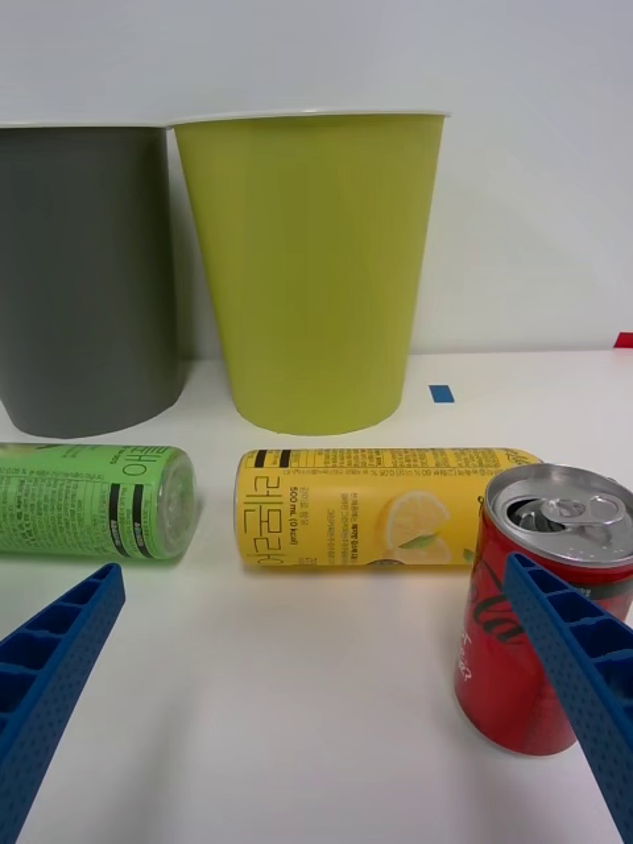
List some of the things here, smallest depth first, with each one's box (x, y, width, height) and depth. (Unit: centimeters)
red soda can: [455, 464, 178, 292]; 16.5 cm
yellow bottle: [235, 448, 304, 119]; 25.9 cm
green bottle: [0, 443, 195, 117]; 27.0 cm
yellow-green bin: [174, 112, 270, 323]; 33.3 cm
dark gray bin: [0, 127, 181, 311]; 39.4 cm

